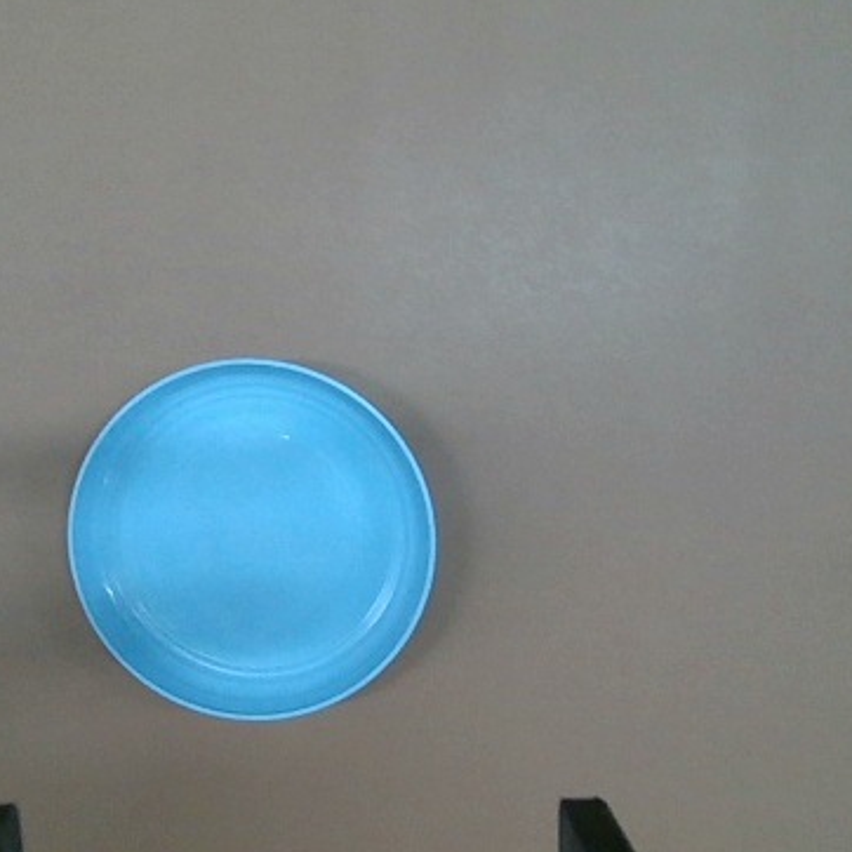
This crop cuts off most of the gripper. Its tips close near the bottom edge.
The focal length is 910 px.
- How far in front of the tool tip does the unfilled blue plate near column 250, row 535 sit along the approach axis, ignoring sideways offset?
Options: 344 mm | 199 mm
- 344 mm
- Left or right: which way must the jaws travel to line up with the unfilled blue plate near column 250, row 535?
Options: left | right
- left
